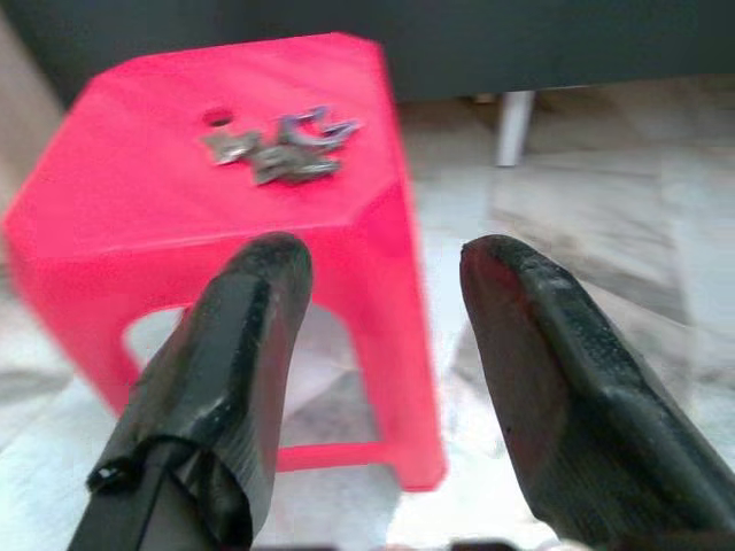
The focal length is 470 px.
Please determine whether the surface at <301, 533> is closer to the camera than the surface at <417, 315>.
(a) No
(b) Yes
(a) No

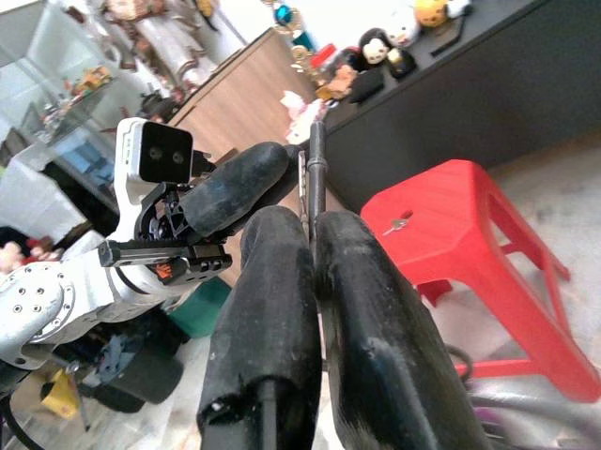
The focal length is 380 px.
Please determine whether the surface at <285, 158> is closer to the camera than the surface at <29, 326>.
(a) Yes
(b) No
(a) Yes

